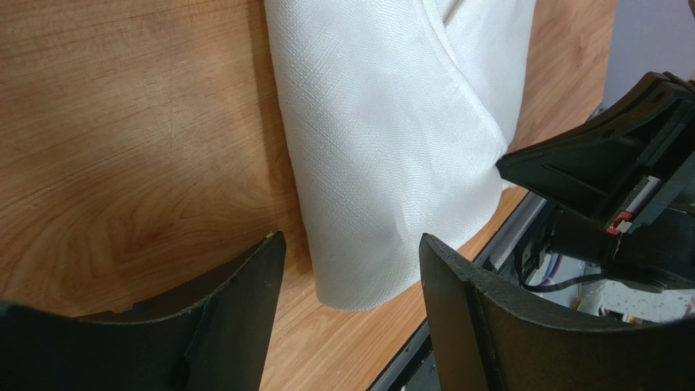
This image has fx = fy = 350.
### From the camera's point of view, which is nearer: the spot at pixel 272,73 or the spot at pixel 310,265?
the spot at pixel 272,73

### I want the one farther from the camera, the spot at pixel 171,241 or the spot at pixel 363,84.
the spot at pixel 363,84

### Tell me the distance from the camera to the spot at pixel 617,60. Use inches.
approx. 21.9 inches

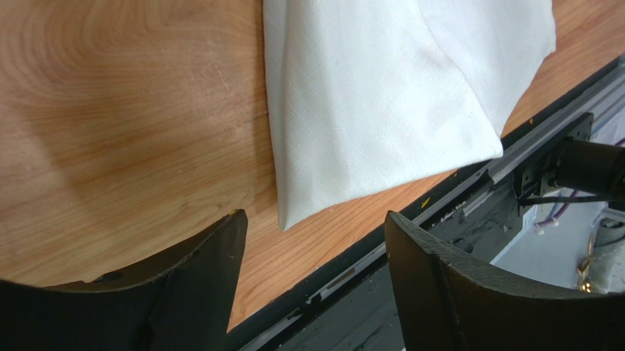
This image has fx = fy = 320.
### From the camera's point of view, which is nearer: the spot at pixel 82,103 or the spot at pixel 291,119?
the spot at pixel 82,103

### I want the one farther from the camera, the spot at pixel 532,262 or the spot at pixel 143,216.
the spot at pixel 532,262

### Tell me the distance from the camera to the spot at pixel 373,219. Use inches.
approx. 9.7 inches

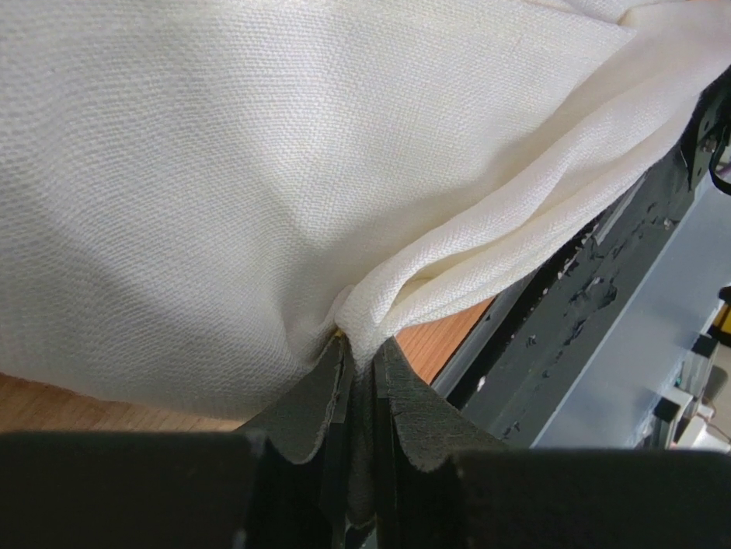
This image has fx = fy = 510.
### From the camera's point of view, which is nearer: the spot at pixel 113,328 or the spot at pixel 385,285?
the spot at pixel 113,328

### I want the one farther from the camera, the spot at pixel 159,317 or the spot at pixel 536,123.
the spot at pixel 536,123

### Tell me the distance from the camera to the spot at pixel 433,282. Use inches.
approx. 5.2 inches

